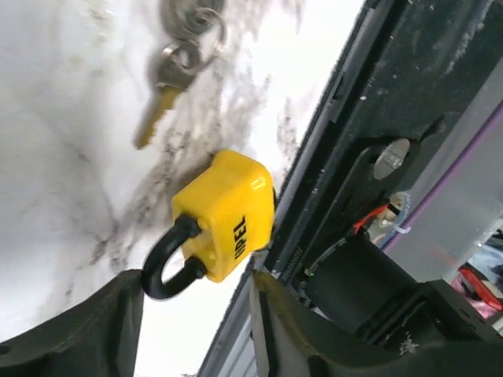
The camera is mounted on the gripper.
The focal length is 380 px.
Operator: Give the straight-line distance between the padlock and the tool tip. [millimetres] No need to be exact. Digits only.
Robot: 29
Operator: distance from fingertips to the key at column 175, row 76 in millimetres? No need to be exact. Digits only.
Robot: 75
